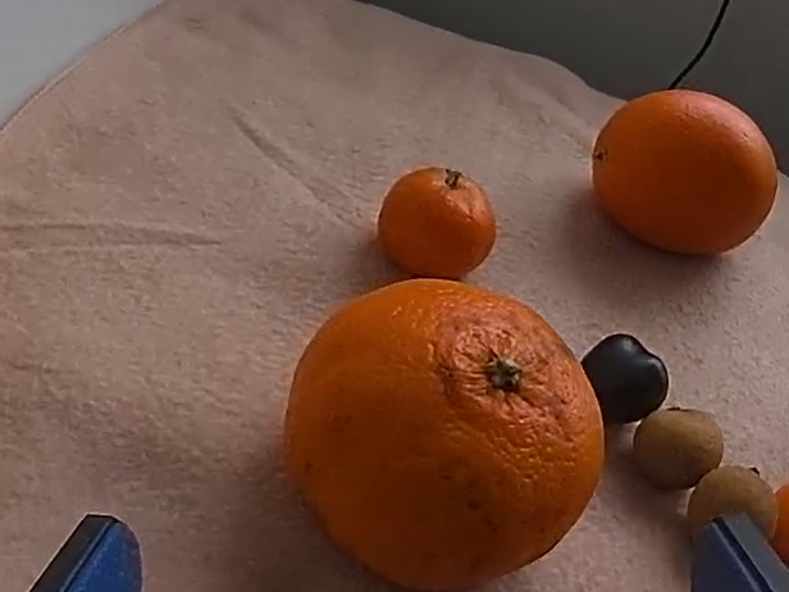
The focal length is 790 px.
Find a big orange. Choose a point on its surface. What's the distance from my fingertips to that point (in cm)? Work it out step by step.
Where the fingertips would meet: at (414, 514), depth: about 13.1 cm
Big orange: at (442, 431), depth: about 15.0 cm
Forward = object depth - fingertip depth = 15.0 - 13.1 = 1.9 cm
Right of the fingertips: about 0.5 cm
Down from the fingertips: about -1.1 cm
Straight-line distance = sqrt(forward^2 + right^2 + down^2) = sqrt(1.9^2 + 0.5^2 + (-1.1)^2) = 2.3 cm
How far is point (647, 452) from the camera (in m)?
0.214
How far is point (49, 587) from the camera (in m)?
0.088
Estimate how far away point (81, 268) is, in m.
0.212
